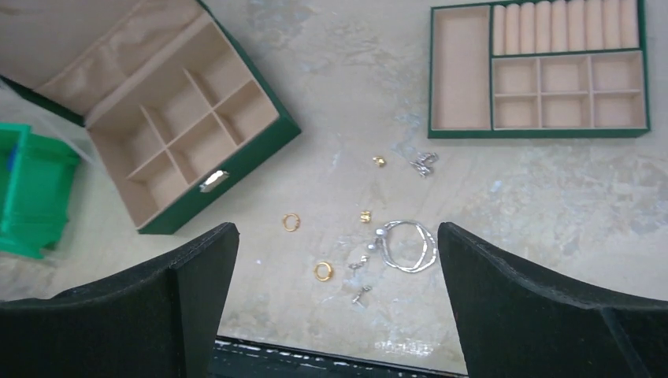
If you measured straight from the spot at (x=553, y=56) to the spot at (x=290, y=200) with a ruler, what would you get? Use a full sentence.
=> Taking depth into account, the spot at (x=553, y=56) and the spot at (x=290, y=200) are 339 mm apart.
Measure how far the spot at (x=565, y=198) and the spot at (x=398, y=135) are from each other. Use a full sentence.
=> The spot at (x=565, y=198) and the spot at (x=398, y=135) sit about 194 mm from each other.
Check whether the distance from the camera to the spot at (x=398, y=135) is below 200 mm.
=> no
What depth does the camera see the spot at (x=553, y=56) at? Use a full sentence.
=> The spot at (x=553, y=56) appears at a camera distance of 365 mm.
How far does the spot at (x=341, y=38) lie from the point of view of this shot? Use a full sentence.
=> Looking through the camera, the spot at (x=341, y=38) is about 445 mm away.
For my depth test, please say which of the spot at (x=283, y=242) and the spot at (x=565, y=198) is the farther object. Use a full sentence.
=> Comparing the spot at (x=283, y=242) with the spot at (x=565, y=198), the object at greater depth is the spot at (x=283, y=242).
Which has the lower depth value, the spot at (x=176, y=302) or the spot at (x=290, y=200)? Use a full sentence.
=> Between the spot at (x=176, y=302) and the spot at (x=290, y=200), the one that comes first in depth is the spot at (x=176, y=302).
